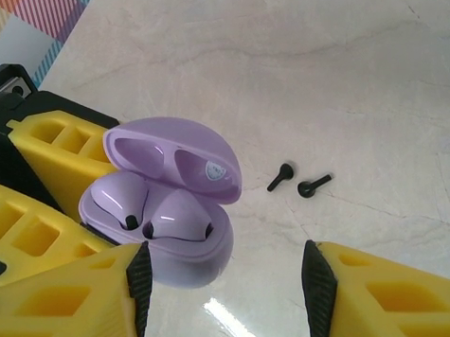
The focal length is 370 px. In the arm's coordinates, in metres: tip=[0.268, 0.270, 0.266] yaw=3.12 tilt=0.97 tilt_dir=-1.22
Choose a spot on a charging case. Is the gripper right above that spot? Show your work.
Charging case: pixel (177, 153)
Spot straight below the gripper: (375, 277)
Error right in the image ≈ -0.016 m
Error up in the image ≈ 0.031 m
Image right, in the arm's axes = (cos(yaw), sin(yaw)) = (cos(3.12), sin(3.12)) = (-1.000, 0.022)
Image up, in the arm's axes = (-sin(yaw), cos(yaw)) = (-0.022, -1.000)
Move = error right × image right + error up × image up = -0.016 × (-1.000, 0.022) + 0.031 × (-0.022, -1.000) = (0.015, -0.031) m
Goal = tip + move = (0.268, 0.270) + (0.015, -0.031) = (0.283, 0.239) m
Distance to move = √(0.015² + (-0.031)²) = 0.034 m
Lined up (within 0.02 m)? 0.034 ≥ 0.02, so no
